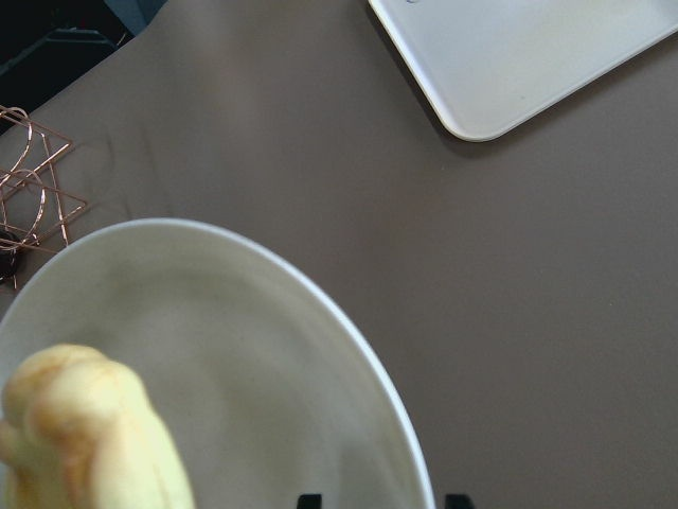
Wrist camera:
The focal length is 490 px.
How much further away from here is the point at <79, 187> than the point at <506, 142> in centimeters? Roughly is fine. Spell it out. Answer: Seventeen centimetres
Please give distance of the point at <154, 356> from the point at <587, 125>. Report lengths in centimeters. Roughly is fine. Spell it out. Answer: Thirty-four centimetres
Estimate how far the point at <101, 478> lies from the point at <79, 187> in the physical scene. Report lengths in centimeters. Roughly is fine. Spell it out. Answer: Forty-eight centimetres
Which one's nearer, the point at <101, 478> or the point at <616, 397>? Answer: The point at <101, 478>
